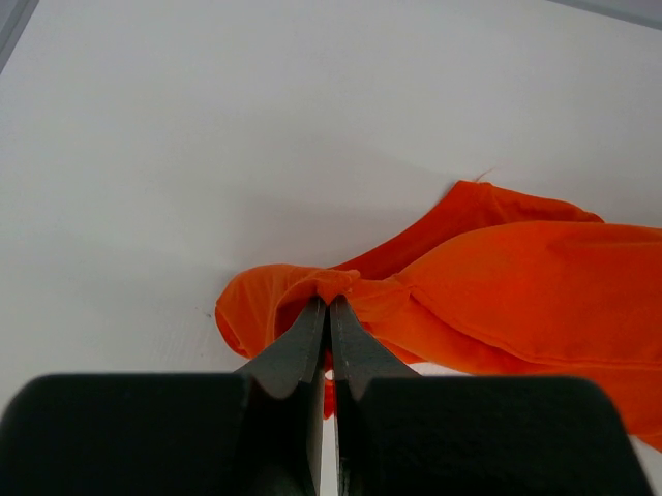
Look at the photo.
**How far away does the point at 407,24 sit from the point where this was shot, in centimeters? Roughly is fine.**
44

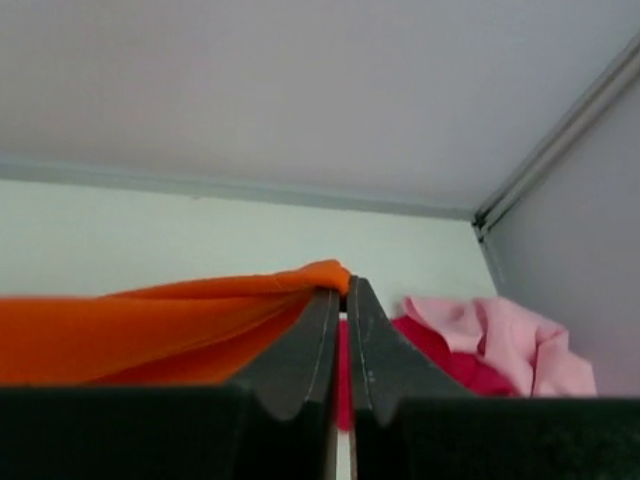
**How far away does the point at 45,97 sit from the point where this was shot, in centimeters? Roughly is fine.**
55

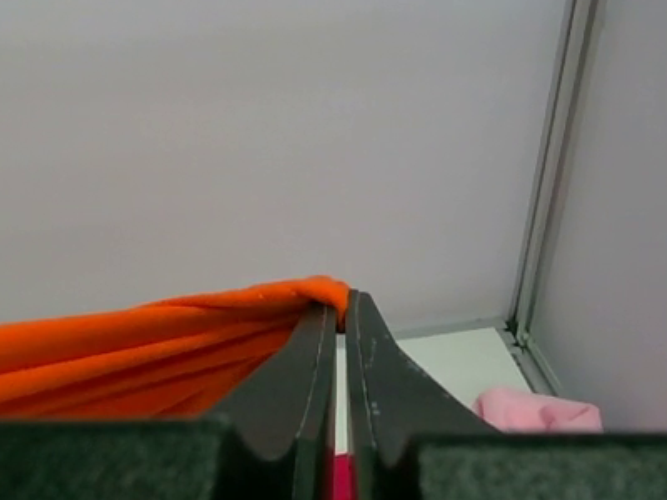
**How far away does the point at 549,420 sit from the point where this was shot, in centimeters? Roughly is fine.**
63

